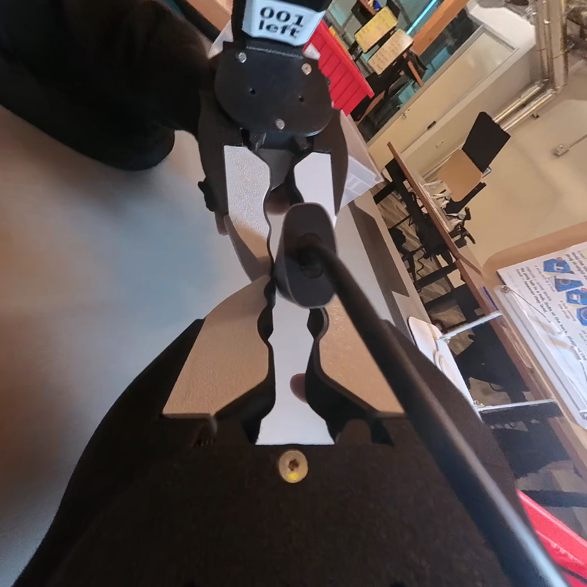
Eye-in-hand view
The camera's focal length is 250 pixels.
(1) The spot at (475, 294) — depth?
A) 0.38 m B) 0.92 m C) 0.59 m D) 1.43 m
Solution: D) 1.43 m
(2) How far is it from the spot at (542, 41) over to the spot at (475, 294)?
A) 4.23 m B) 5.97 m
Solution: A) 4.23 m
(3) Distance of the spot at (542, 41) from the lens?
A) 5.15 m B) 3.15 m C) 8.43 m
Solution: B) 3.15 m
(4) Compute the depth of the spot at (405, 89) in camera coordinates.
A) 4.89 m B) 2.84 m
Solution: A) 4.89 m
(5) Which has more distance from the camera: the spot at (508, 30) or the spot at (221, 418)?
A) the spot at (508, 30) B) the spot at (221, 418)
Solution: A) the spot at (508, 30)
